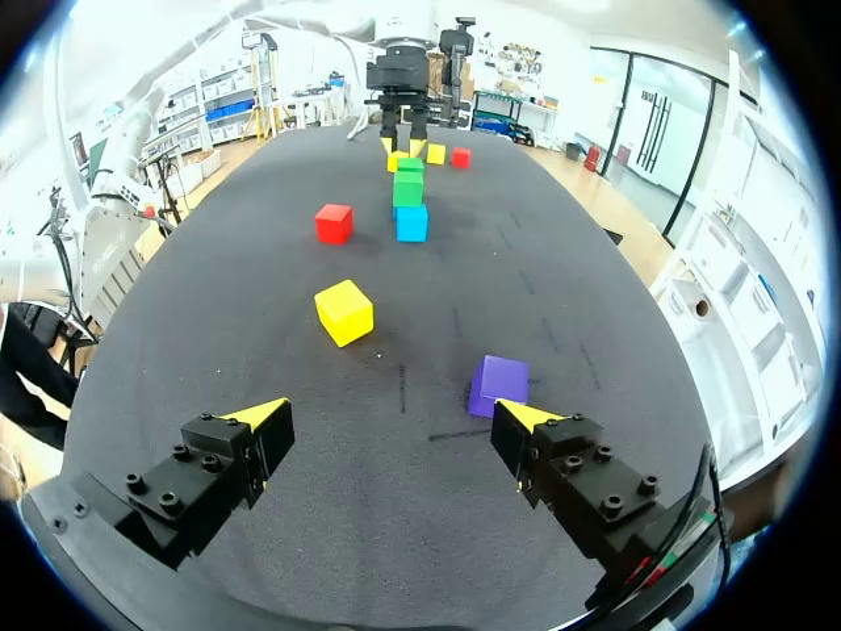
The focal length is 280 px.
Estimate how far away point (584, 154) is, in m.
3.039
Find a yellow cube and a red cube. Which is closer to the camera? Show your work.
Yellow cube: at (346, 309), depth ≈ 18.1 cm
Red cube: at (334, 220), depth ≈ 25.8 cm
Depths: 18.1 < 25.8
Closer: yellow cube
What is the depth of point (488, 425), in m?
0.161
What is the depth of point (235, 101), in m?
2.520
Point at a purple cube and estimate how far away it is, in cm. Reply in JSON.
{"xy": [501, 377], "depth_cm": 15.1}
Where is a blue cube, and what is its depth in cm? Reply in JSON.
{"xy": [413, 217], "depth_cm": 26.7}
